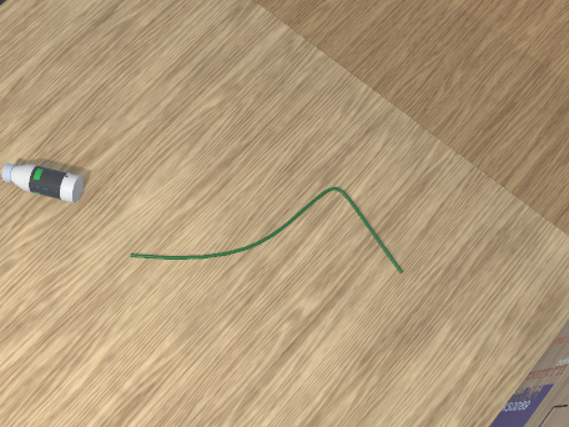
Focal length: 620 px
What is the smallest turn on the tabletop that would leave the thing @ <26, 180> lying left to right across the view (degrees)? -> 13 deg
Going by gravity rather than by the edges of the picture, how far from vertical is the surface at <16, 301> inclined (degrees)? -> 90 deg
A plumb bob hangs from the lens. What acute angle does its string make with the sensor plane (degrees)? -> 70 deg
